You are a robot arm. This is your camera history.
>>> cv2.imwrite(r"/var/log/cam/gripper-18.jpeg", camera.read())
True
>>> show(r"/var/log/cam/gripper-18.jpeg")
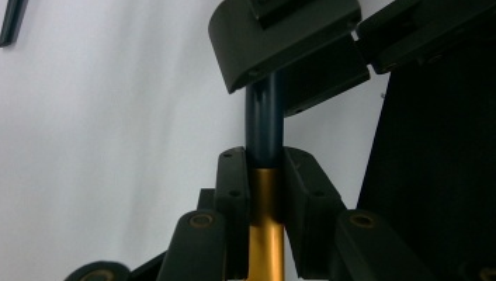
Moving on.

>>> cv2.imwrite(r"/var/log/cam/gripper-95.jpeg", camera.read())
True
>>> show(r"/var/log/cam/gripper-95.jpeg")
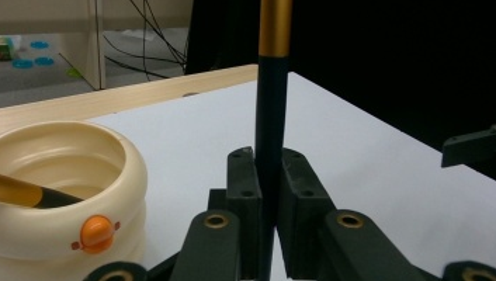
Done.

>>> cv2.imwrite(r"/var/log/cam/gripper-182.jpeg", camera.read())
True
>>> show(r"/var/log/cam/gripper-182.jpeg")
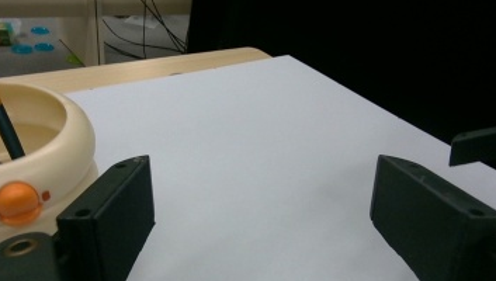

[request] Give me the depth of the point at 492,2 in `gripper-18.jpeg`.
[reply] 10.4 cm
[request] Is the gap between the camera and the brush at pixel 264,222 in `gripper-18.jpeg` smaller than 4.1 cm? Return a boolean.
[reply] false
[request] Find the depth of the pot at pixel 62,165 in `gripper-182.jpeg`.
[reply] 15.3 cm
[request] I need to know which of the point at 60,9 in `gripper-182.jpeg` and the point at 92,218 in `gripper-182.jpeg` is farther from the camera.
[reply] the point at 60,9 in `gripper-182.jpeg`
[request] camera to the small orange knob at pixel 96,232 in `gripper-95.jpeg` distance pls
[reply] 15.5 cm
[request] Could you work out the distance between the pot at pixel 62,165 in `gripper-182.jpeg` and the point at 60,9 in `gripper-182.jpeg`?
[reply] 161.0 cm
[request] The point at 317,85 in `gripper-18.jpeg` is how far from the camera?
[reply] 12.0 cm
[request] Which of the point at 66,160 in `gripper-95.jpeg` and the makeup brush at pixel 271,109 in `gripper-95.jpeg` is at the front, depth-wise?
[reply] the makeup brush at pixel 271,109 in `gripper-95.jpeg`
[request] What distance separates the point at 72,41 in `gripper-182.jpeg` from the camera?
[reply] 179.7 cm
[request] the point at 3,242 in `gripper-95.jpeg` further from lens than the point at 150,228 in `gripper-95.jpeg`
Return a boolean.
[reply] false
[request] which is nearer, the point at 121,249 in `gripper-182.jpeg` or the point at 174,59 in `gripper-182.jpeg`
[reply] the point at 121,249 in `gripper-182.jpeg`
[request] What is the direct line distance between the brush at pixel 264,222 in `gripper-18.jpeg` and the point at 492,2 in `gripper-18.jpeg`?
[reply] 10.3 cm
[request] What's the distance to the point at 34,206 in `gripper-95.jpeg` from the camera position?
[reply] 15.7 cm
